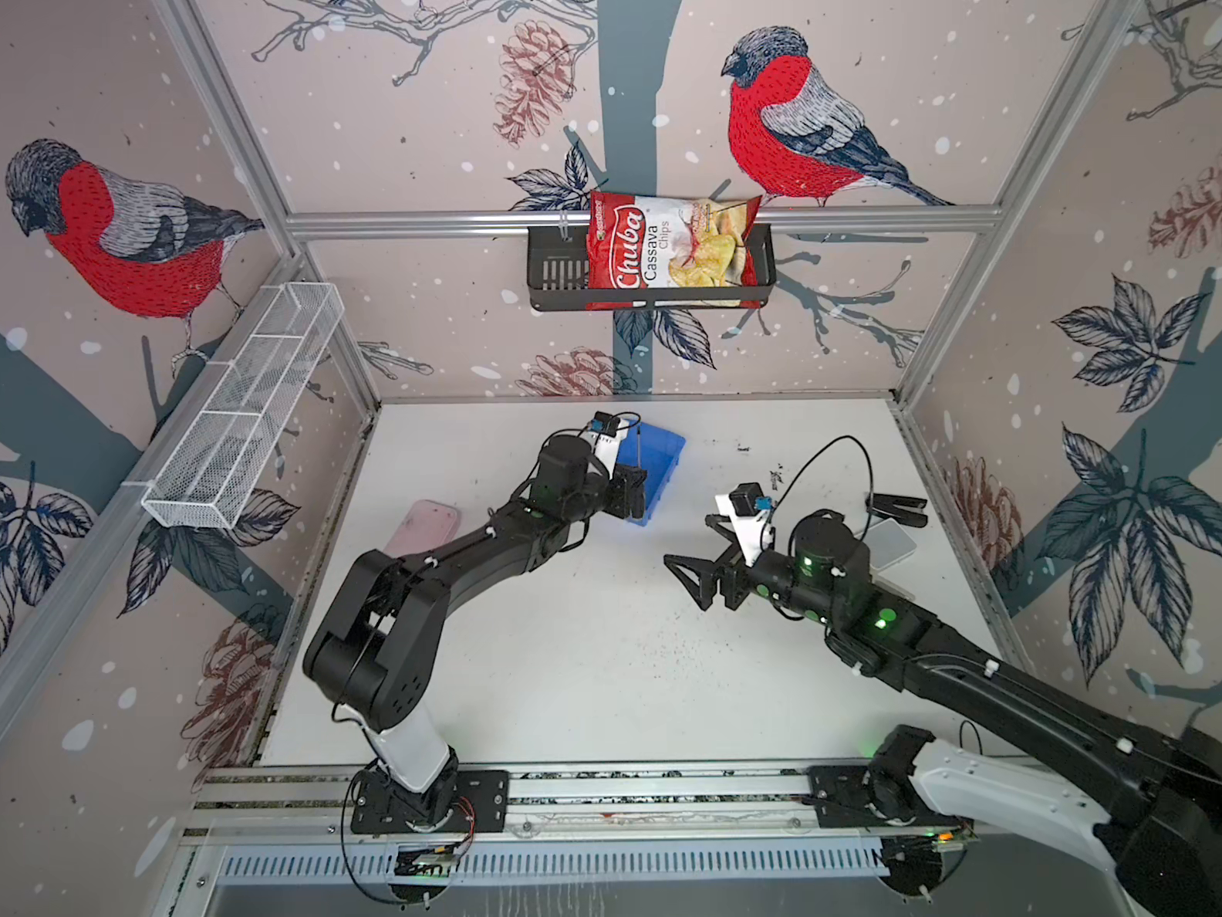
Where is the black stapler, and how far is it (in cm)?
(902, 509), 101.9 cm
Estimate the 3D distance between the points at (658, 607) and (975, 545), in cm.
62.1
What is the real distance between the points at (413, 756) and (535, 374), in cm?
80.1
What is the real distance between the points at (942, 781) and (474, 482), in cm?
84.7
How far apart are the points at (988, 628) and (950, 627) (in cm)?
47.5
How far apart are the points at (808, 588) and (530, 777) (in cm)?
48.3
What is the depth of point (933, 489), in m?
1.11
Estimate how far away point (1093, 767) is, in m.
0.43
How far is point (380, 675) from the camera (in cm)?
46.4
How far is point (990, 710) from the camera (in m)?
0.49
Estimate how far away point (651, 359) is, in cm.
121.0
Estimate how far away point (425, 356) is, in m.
1.20
